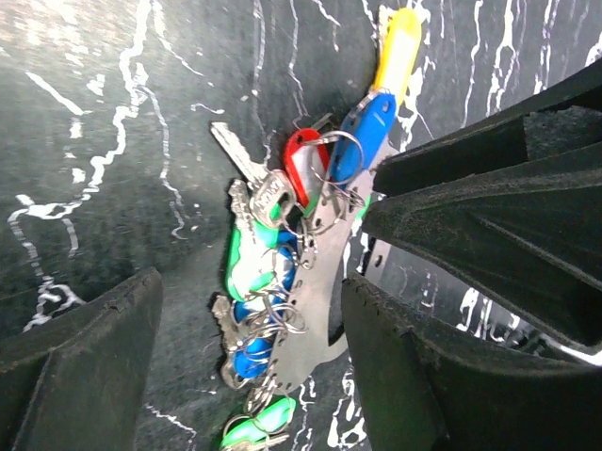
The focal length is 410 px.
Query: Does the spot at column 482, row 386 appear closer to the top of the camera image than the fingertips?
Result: No.
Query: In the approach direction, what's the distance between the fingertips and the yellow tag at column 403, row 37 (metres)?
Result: It's 0.116 m.
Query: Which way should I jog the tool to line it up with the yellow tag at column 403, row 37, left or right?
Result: From what I can see, right.
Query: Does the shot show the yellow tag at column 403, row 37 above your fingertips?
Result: Yes.
